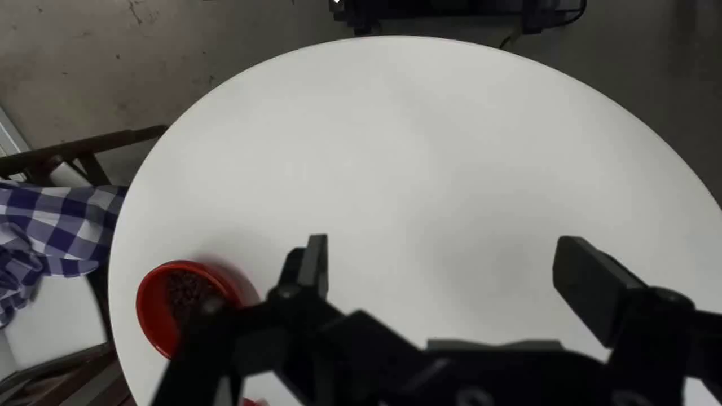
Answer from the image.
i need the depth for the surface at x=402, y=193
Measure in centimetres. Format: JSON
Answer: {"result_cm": 50.4}
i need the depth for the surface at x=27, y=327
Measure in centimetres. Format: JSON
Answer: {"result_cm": 106.1}
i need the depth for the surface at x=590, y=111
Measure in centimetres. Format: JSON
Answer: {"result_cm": 43.5}
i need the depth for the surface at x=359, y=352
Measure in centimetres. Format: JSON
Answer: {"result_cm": 8.6}
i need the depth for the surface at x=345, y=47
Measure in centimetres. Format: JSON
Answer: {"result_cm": 47.2}
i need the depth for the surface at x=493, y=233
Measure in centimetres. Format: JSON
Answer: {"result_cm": 49.4}
